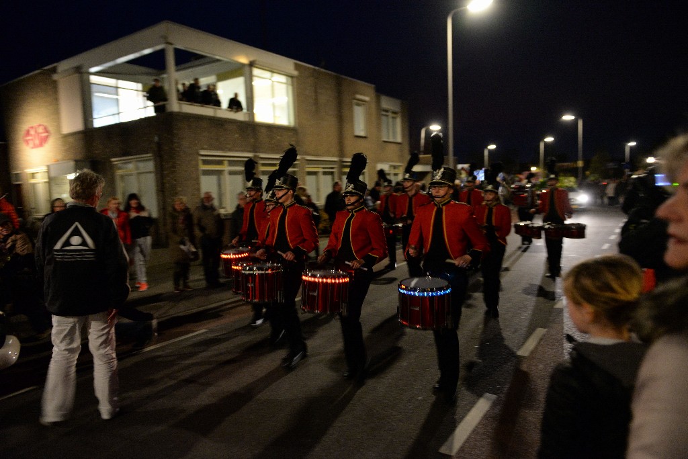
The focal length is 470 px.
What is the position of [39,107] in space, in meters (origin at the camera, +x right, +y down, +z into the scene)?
(-13.39, -5.36, 20.59)

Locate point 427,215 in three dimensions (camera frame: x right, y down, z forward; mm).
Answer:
(854, -144, 4773)

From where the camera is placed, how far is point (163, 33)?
15.1 meters

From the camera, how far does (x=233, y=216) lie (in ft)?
30.9

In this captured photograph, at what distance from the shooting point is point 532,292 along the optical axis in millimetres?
8672

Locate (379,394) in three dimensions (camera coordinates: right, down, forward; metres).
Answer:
(0.35, 1.60, 4.54)

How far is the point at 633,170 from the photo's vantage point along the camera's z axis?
14906 mm

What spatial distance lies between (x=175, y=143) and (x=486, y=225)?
10941mm

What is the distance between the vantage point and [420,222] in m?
4.83

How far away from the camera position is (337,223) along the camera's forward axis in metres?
5.19

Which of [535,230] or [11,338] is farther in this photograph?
[535,230]

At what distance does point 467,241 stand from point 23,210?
2408cm

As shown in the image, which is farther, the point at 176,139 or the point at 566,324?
the point at 176,139

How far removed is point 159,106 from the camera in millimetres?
16625

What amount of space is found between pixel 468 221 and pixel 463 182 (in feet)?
59.5

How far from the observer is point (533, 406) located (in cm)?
418

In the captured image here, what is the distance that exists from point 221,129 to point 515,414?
1484 cm

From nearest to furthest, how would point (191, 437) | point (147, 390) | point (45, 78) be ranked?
point (191, 437) < point (147, 390) < point (45, 78)

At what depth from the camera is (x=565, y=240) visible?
15.7 m

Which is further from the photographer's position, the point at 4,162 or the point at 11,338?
the point at 4,162

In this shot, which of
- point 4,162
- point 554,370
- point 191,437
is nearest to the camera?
point 554,370

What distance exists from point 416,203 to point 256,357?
6059 millimetres

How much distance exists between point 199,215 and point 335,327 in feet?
15.0
